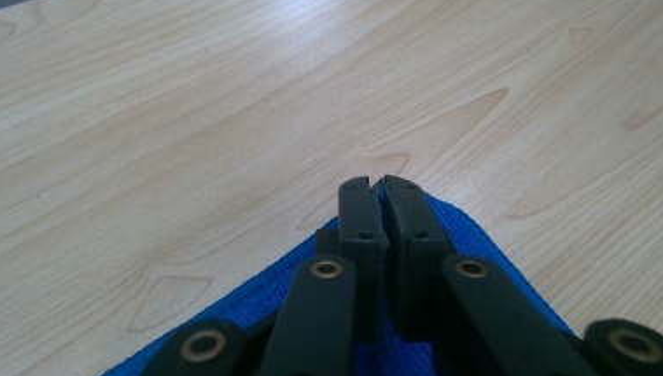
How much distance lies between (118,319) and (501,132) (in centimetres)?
18.1

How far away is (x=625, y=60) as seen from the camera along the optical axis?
0.216 m

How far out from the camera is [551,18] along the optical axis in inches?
9.02

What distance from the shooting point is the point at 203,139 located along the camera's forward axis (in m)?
0.171

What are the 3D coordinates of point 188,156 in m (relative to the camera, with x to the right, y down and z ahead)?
(-0.062, -0.014, 0.166)

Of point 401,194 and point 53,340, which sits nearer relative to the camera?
point 401,194

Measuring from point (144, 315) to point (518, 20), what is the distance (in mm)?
249

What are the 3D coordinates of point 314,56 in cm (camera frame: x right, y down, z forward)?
(-0.9, -6.9, 19.9)

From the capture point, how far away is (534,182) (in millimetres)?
172

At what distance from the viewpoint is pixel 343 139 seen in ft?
0.577

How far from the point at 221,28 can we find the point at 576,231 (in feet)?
0.656

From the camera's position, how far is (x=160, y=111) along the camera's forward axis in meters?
0.176

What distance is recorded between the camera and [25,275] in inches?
5.44

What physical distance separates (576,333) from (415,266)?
0.105 metres

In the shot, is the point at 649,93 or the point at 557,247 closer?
the point at 557,247

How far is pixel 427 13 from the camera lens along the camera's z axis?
0.730 ft

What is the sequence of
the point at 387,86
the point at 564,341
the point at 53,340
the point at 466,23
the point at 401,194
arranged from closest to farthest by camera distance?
the point at 564,341
the point at 401,194
the point at 53,340
the point at 387,86
the point at 466,23
